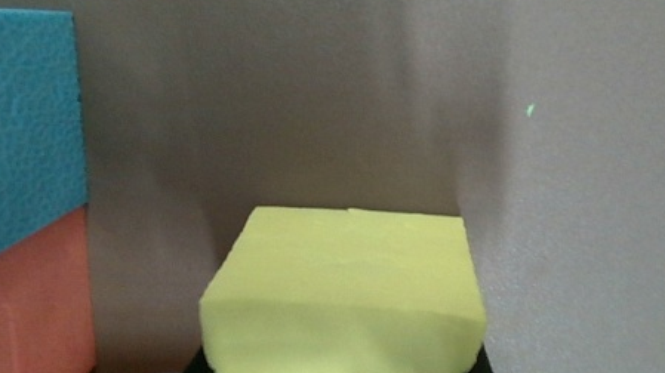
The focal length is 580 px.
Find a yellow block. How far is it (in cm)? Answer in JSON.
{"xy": [344, 314], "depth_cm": 12.3}
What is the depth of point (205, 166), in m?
0.177
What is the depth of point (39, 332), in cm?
16.2
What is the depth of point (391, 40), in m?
0.167
